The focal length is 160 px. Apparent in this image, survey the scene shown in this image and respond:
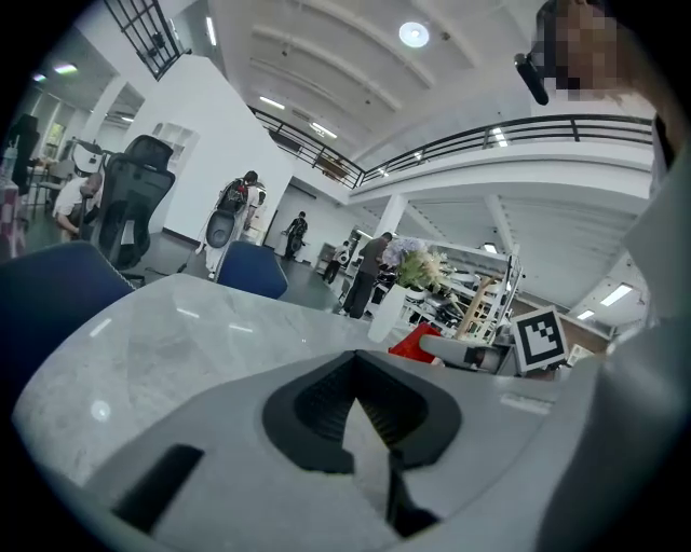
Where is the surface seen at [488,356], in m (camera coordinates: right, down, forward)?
(0.166, 0.102, 0.148)

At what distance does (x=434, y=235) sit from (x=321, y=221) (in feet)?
11.633

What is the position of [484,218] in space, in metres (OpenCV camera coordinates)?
(2.457, -0.982, 2.430)

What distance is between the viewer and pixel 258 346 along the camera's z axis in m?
0.284

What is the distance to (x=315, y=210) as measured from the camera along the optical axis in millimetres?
5132

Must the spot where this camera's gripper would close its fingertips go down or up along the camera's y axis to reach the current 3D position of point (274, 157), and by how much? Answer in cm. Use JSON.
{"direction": "up", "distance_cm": 218.9}

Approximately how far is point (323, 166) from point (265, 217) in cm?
291.8

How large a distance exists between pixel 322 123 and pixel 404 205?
21.233 ft

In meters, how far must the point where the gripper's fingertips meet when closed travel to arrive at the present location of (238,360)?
0.251

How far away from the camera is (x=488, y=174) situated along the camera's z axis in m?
1.382

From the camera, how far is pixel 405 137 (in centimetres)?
404.2

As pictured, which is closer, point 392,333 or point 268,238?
point 392,333

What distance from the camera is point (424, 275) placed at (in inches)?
20.10

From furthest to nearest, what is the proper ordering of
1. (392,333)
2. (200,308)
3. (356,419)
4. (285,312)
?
(392,333) → (285,312) → (200,308) → (356,419)

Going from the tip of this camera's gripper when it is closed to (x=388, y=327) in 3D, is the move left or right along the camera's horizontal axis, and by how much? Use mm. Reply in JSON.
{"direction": "right", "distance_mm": 120}

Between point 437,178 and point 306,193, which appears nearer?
point 437,178

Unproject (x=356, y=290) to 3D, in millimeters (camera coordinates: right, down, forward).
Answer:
(94, 287, 2431)

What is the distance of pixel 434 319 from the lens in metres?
1.558

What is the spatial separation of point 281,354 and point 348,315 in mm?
2244

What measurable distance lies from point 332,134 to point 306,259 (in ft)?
19.025

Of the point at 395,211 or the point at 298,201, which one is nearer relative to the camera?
the point at 395,211

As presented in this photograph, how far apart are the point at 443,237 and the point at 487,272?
2705 mm

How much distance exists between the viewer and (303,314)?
20.34 inches

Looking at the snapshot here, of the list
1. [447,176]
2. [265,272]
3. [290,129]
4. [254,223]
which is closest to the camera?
[265,272]

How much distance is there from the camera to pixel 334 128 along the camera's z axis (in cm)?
589.2

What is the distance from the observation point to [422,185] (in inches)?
89.57

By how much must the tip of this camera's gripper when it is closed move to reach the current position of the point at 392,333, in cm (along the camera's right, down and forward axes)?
(18.2, 23.1, 59.3)
